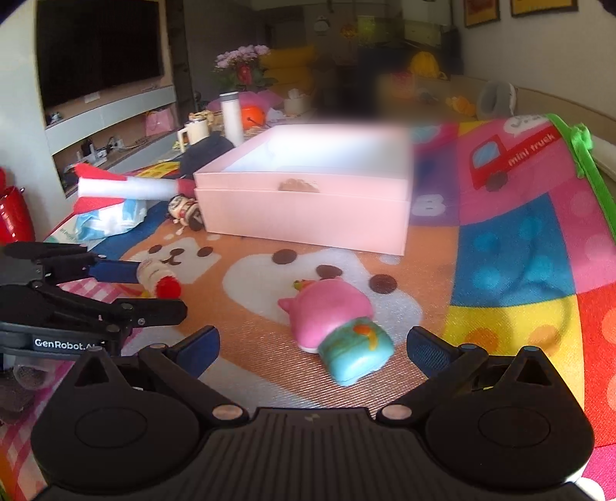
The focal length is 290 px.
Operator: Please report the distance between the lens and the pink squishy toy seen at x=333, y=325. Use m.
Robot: About 0.151 m
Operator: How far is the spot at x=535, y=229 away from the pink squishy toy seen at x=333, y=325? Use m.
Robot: About 0.181 m
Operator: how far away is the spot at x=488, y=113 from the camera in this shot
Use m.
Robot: About 1.157 m
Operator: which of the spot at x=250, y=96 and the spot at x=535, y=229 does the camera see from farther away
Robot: The spot at x=250, y=96
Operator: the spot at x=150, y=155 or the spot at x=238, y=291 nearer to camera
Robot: The spot at x=238, y=291
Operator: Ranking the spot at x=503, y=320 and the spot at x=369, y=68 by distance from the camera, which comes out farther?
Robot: The spot at x=369, y=68
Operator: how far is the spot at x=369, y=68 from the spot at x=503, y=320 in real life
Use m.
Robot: About 2.630 m
